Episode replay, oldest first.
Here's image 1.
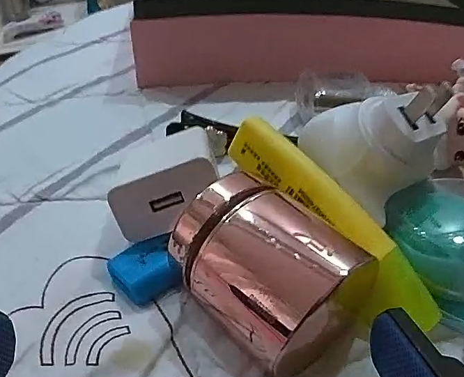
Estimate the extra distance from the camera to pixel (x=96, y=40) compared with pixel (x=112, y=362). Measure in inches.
8.2 inches
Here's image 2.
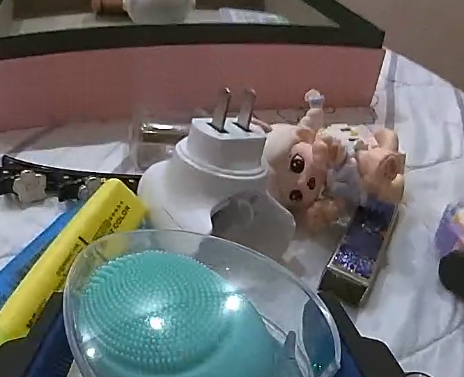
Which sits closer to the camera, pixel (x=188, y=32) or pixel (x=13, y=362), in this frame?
pixel (x=13, y=362)
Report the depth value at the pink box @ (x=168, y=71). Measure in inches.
9.6 inches
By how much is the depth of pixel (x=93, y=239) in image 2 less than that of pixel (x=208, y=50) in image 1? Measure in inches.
4.7 inches
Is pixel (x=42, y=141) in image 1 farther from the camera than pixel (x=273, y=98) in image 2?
no
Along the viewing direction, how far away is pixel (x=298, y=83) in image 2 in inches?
11.0 inches
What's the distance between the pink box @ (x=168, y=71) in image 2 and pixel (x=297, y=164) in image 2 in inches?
4.1 inches
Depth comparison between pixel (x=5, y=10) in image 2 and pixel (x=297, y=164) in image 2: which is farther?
pixel (x=5, y=10) in image 2
